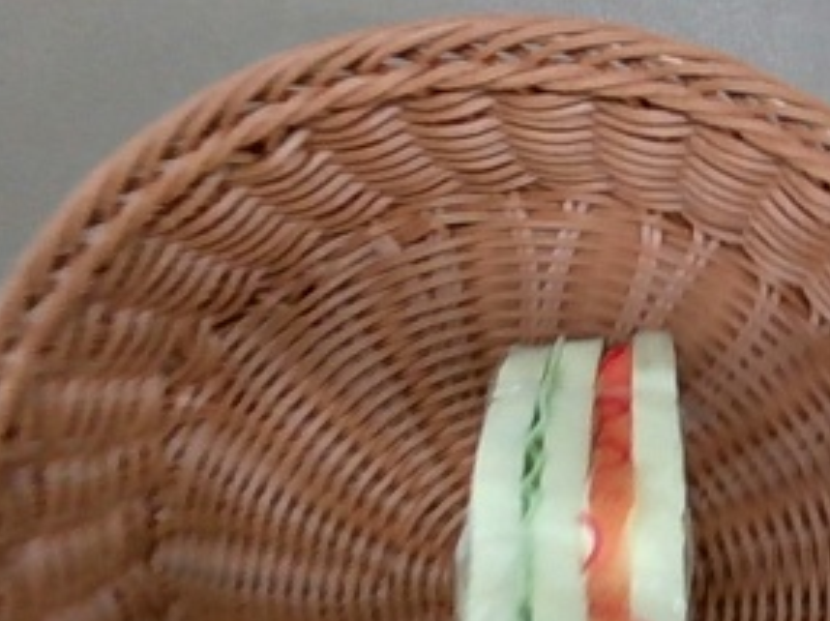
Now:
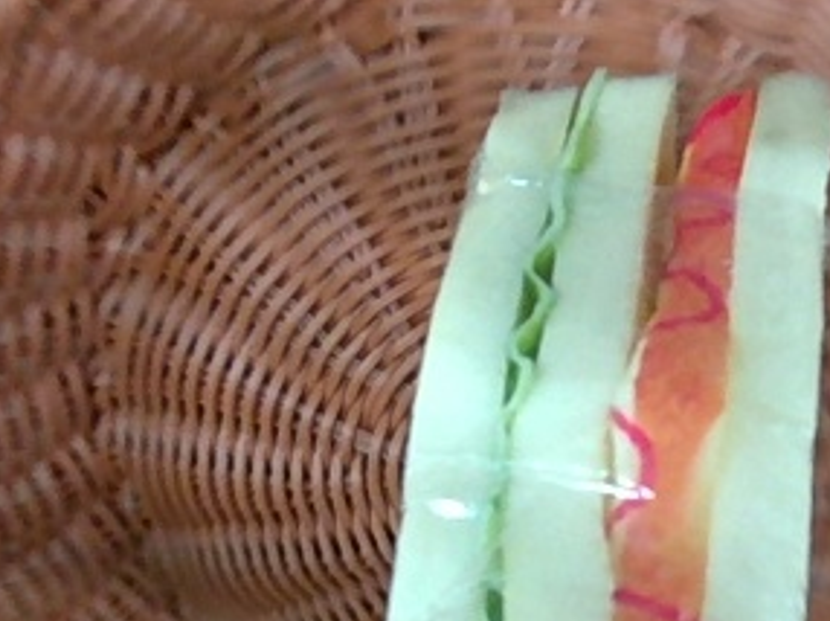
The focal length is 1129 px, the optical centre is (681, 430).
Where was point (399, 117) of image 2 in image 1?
[430, 292]
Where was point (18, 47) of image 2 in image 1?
[139, 241]
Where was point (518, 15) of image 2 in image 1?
[528, 214]
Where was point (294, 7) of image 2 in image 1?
[351, 208]
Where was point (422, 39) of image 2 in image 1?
[451, 231]
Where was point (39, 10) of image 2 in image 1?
[160, 212]
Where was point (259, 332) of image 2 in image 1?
[304, 470]
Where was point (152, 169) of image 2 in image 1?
[222, 337]
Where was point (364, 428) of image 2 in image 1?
[391, 550]
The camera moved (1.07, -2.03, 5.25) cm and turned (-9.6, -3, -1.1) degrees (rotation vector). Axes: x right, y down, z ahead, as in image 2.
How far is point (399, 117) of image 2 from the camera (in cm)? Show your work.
Match in image 1: (430, 292)
Lens distortion: small
With the camera's turn undone = (430, 292) rotated by (9.6, 3, 1.1) degrees = (488, 92)
Disparity in x = 488 - 399 = 89 px
Pixels from centre = 488 - 681 = -193 px
Depth = (focal length * move right - pixels from centre * move ahead) / disparity = (1129 * 1.07 - (-193) * 5.25) / 89 = (1208.03 - (-1013.25)) / 89 = 2221.28 / 89 = 25.0 cm
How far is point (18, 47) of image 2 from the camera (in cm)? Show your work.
Match in image 1: (139, 241)
Lens distortion: small
With the camera's turn undone = (139, 241) rotated by (9.6, 3, 1.1) degrees = (194, 36)
Disparity in x = 194 - 18 = 176 px
Pixels from centre = 194 - 681 = -487 px
Depth = (focal length * move right - pixels from centre * move ahead) / disparity = (1129 * 1.07 - (-487) * 5.25) / 176 = (1208.03 - (-2556.75)) / 176 = 3764.78 / 176 = 21.4 cm
